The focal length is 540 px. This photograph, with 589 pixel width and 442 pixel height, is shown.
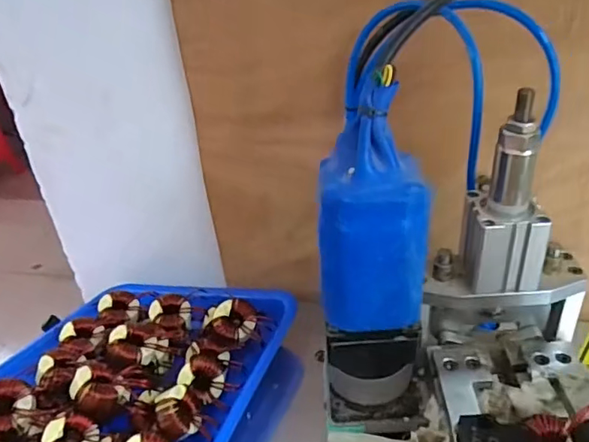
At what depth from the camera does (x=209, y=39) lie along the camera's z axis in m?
0.441

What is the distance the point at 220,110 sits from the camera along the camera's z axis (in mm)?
484

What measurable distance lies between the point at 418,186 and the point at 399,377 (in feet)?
0.501

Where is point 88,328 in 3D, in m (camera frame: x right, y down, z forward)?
(-0.195, 0.102, 0.529)

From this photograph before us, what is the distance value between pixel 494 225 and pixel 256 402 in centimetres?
26.5

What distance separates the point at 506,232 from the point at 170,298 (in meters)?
0.340

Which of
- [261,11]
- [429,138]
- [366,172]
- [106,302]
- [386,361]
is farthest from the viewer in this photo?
[106,302]

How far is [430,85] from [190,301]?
29.9 cm

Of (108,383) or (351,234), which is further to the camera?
(108,383)

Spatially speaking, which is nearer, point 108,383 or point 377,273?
point 377,273

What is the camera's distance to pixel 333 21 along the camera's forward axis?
16.22 inches

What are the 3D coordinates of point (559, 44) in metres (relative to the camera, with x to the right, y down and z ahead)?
(0.194, -0.129, 0.388)

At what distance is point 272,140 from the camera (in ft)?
1.630

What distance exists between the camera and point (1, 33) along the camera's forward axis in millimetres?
498

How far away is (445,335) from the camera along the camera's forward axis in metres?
0.396

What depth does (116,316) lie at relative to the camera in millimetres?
548

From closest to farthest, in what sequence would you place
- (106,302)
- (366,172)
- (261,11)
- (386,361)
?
(366,172) < (386,361) < (261,11) < (106,302)

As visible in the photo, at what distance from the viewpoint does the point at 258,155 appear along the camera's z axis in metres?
0.506

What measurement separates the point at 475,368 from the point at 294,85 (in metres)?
0.260

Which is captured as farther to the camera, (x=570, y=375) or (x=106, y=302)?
(x=106, y=302)

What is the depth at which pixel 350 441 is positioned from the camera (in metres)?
0.378

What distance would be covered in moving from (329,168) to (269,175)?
0.215 meters

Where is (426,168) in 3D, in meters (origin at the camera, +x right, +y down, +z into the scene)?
(0.119, -0.047, 0.486)
